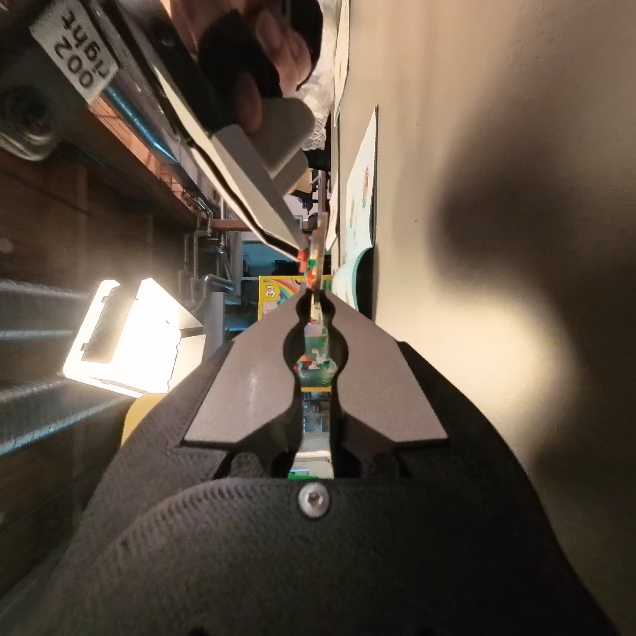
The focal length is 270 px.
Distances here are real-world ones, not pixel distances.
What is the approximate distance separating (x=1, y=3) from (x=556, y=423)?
0.891 ft

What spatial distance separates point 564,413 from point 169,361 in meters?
0.81

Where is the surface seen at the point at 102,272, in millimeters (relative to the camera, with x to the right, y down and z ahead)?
(-2640, -555, 3275)

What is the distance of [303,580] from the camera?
41mm

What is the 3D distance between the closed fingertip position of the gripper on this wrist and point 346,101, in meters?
0.45

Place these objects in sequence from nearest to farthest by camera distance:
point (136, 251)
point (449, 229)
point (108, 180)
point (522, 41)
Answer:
point (522, 41)
point (449, 229)
point (108, 180)
point (136, 251)

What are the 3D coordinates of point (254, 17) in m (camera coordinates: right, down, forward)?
(-0.035, -0.164, 0.146)

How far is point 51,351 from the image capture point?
8.544 ft

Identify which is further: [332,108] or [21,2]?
[332,108]

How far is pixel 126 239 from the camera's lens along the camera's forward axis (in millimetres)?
3689

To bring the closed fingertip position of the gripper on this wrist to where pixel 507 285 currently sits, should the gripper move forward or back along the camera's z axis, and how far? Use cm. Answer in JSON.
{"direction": "back", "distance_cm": 6.6}

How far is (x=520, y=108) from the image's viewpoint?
0.268 feet

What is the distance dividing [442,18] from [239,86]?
4.07 inches

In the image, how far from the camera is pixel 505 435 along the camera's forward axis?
0.288ft

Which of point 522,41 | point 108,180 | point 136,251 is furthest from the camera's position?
point 136,251

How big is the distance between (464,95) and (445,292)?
0.267 feet

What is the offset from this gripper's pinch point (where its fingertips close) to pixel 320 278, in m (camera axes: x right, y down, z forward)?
(0.001, -0.005, -0.016)

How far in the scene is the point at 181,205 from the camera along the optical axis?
442.9 cm

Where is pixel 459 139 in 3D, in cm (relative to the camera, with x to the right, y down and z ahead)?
(6.1, -7.6, 11.4)

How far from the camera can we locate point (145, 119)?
9.836ft

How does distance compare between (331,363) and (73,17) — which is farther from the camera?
(331,363)

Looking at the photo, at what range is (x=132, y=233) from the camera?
3.89 m

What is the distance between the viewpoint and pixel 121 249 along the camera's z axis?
3588 millimetres

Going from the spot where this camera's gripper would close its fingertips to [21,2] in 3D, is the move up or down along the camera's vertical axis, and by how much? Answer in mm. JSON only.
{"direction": "up", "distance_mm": 130}

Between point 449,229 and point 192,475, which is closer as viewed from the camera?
point 192,475

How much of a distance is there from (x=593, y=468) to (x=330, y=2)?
72.2 centimetres

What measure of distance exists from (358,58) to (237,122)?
32.1 centimetres
